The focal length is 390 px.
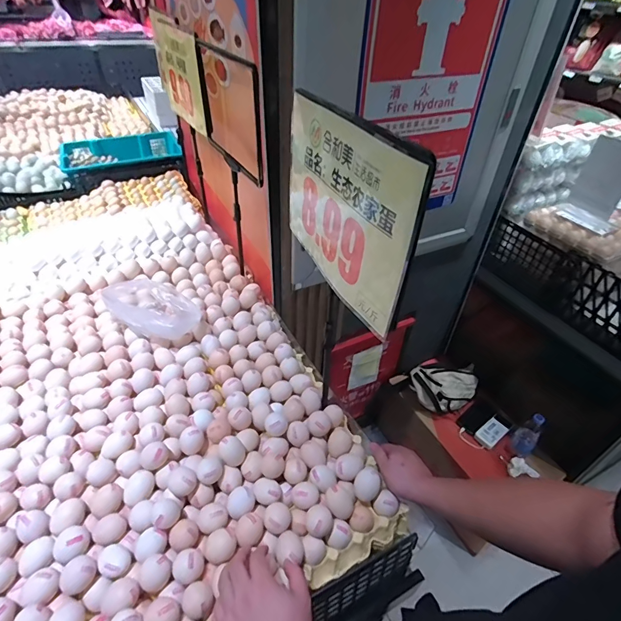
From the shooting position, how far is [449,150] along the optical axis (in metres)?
1.008

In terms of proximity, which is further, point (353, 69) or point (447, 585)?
point (447, 585)

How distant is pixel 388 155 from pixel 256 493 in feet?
1.857

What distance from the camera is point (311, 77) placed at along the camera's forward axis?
2.352 feet

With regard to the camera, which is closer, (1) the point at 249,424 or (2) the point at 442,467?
(1) the point at 249,424

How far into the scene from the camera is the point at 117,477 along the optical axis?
0.660m

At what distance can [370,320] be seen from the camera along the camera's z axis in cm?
48.1

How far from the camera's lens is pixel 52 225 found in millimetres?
1374

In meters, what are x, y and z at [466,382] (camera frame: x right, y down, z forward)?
(0.606, 0.280, 1.508)

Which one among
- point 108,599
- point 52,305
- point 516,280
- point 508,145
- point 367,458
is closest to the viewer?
point 108,599

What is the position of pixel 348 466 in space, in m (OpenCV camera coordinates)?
(0.067, 0.275, 0.682)

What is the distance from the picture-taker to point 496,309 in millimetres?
1469

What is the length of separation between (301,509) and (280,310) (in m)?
0.538

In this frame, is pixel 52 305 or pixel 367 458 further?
pixel 52 305

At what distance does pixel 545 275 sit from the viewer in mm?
1210

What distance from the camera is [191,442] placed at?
2.243 ft

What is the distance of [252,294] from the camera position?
1023mm

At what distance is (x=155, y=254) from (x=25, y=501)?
2.359ft

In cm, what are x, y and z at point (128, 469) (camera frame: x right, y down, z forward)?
(-30.8, 26.9, 65.3)

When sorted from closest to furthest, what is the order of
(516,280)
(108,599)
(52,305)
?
(108,599)
(52,305)
(516,280)

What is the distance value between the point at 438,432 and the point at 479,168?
0.940 meters

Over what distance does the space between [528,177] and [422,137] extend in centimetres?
50.3

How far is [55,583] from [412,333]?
1256mm
